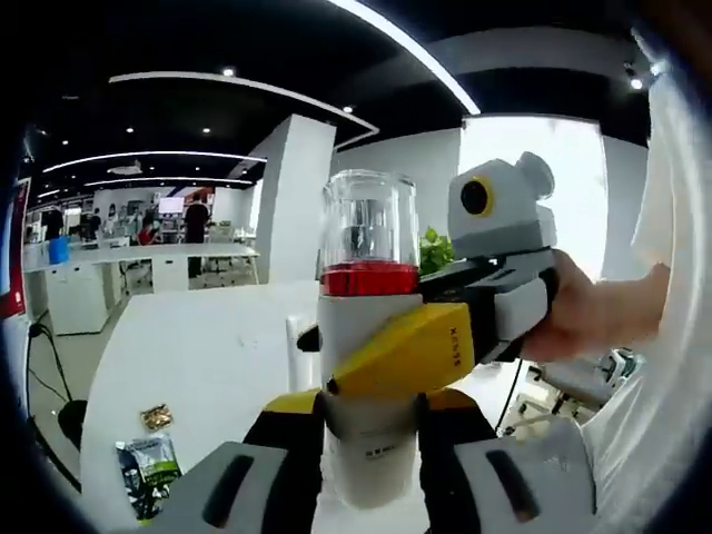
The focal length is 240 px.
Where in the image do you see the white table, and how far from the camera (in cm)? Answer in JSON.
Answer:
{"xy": [200, 355], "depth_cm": 45.1}

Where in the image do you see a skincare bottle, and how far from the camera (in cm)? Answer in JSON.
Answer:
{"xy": [369, 324], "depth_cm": 7.8}

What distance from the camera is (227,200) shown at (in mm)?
4858

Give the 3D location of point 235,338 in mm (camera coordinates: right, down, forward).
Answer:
(-368, 162, 572)

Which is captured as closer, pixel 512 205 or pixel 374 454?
pixel 374 454

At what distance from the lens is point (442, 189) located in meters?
2.551

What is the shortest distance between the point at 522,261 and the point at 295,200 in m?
2.887

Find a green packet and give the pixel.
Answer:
[150,467]

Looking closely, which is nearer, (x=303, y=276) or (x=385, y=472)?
(x=385, y=472)

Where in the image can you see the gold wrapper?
(157, 417)

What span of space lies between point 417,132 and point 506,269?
3320mm

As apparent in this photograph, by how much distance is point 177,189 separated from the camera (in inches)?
164.86

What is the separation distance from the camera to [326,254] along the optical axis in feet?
0.287

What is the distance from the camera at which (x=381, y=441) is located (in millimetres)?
76

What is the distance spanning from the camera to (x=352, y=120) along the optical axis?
2726 mm

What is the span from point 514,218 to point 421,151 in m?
3.105

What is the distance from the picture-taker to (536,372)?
161.9 cm

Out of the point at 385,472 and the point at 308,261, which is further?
the point at 308,261

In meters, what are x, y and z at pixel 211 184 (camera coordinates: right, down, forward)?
(-4.006, -2.508, 4.741)

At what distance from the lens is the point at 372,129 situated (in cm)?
291.0

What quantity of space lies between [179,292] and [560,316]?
120.8cm
